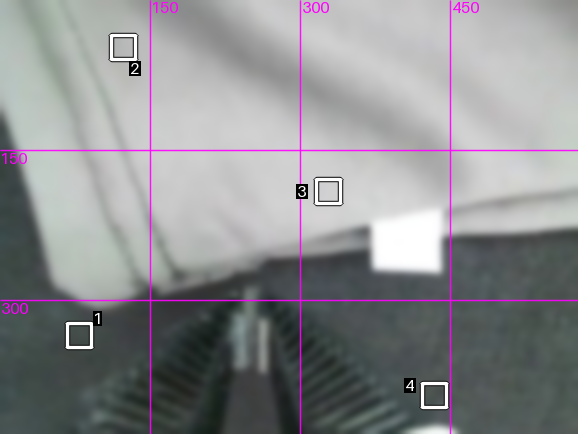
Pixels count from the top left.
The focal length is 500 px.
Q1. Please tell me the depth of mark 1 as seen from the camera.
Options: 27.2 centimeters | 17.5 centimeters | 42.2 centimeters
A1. 17.5 centimeters

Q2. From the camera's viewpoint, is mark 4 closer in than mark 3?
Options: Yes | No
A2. No

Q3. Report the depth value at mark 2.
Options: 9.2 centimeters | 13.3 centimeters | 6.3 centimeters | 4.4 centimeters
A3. 13.3 centimeters

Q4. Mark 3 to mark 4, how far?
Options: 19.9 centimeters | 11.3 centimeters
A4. 11.3 centimeters

